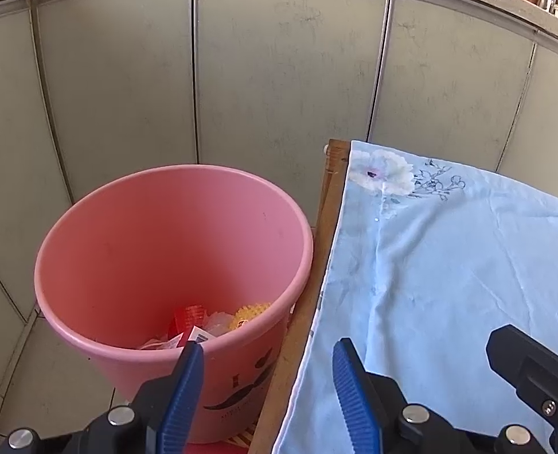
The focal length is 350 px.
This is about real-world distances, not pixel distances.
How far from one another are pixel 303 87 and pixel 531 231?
1.797ft

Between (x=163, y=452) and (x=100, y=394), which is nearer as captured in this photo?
(x=163, y=452)

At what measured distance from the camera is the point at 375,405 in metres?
0.078

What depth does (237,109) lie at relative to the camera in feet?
2.470

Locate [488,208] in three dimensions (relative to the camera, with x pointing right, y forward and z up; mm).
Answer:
(239, 353, 26)

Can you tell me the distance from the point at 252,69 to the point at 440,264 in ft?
1.933

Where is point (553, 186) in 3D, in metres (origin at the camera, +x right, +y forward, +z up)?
(0.859, 0.862, 0.149)

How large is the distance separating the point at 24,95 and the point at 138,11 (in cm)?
31.1

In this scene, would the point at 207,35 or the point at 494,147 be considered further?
the point at 494,147

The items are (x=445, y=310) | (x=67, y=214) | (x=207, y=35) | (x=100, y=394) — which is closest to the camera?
(x=445, y=310)

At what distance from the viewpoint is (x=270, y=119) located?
2.532 ft

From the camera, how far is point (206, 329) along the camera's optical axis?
1.278 ft

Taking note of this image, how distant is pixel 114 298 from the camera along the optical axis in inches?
13.39

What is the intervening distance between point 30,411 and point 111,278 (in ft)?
1.676

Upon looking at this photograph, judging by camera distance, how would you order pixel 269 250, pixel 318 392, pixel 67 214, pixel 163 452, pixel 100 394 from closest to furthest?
1. pixel 163 452
2. pixel 318 392
3. pixel 67 214
4. pixel 269 250
5. pixel 100 394

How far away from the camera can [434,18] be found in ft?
2.010

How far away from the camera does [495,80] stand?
687 millimetres

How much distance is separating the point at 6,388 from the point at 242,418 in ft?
2.038

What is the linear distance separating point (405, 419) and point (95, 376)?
73.8cm

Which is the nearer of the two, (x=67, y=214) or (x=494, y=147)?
(x=67, y=214)

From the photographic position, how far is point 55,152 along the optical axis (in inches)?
30.11

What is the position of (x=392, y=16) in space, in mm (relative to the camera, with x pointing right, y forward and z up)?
(236, 621, 445)

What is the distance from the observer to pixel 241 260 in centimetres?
38.3
